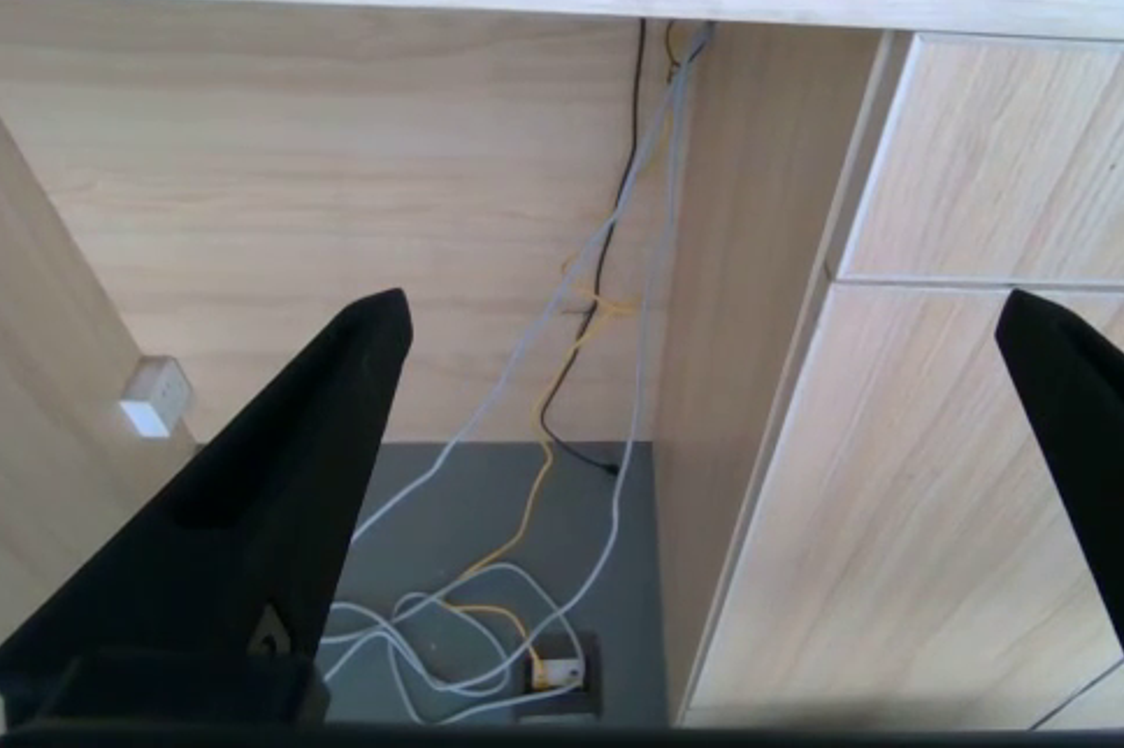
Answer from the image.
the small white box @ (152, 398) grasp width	87 millimetres
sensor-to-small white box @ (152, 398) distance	1078 millimetres
